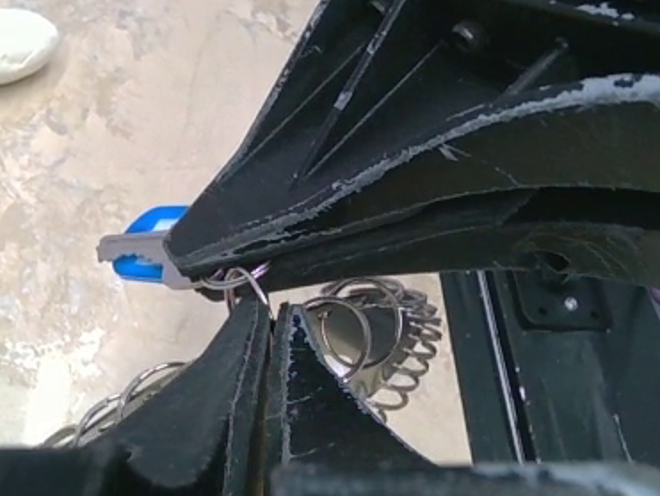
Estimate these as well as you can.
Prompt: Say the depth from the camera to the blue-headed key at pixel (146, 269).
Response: 6.8 inches.

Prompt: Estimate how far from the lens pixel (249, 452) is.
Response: 3.2 inches.

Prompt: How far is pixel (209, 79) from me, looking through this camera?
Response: 21.1 inches.

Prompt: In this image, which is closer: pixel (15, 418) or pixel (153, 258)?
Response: Pixel (153, 258).

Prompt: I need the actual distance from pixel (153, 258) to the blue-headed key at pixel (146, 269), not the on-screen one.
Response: 0.2 inches.

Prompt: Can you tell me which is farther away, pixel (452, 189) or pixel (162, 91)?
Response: Pixel (162, 91).

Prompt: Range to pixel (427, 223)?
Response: 5.2 inches.

